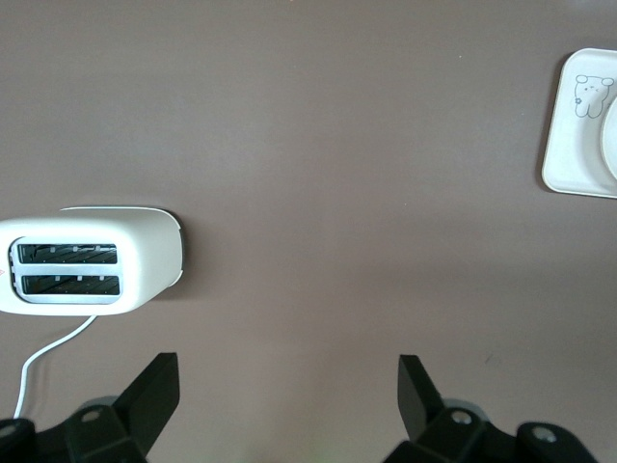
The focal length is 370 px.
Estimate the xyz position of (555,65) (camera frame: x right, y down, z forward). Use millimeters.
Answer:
(385, -269, 584)

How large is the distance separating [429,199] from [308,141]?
220 mm

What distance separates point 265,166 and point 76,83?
0.328 meters

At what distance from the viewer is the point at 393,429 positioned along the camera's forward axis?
68.3 cm

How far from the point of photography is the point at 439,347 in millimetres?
658

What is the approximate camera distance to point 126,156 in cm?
61.0

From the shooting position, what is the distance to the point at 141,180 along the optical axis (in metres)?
0.616

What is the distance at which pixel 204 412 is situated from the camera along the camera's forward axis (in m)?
0.679

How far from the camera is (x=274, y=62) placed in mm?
586

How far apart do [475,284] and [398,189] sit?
0.213 m

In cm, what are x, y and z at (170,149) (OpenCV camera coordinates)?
(-23.1, -14.1, 60.7)

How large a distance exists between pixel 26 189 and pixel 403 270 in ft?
2.126

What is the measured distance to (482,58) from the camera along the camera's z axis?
0.583m

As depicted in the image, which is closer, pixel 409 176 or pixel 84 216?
pixel 84 216

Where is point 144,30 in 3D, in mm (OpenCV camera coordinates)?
(-262, -321, 580)

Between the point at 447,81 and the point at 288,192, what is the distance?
308 millimetres

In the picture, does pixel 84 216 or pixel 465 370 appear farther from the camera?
pixel 465 370

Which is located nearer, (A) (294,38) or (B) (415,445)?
(B) (415,445)

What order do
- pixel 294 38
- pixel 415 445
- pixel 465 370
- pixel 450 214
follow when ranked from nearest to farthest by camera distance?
pixel 415 445
pixel 294 38
pixel 450 214
pixel 465 370

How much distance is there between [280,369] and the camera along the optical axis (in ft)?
2.184

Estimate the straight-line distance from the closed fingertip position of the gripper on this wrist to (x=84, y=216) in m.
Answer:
0.469

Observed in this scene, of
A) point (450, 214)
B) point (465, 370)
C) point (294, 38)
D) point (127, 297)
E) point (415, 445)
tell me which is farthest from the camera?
point (465, 370)

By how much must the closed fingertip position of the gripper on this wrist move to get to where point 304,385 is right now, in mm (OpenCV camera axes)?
(-3, 207, 506)

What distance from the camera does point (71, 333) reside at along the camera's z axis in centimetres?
65.4

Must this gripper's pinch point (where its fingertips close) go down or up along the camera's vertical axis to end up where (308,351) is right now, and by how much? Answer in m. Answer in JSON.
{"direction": "down", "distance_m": 0.143}

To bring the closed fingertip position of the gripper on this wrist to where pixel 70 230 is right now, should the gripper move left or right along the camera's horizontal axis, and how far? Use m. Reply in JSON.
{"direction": "left", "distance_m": 0.295}

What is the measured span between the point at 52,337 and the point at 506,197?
82.2 cm
